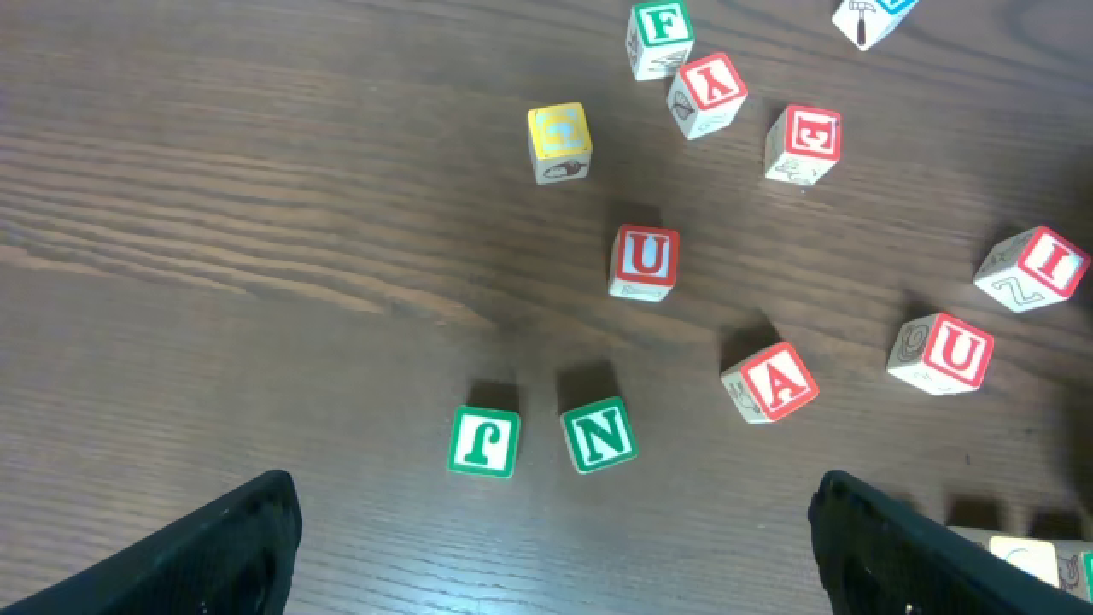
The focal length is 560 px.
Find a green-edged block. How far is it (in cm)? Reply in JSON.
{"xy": [602, 443], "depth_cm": 25.6}
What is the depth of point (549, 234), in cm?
31.3
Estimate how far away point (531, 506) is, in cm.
27.9
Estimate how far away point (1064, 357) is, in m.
0.302
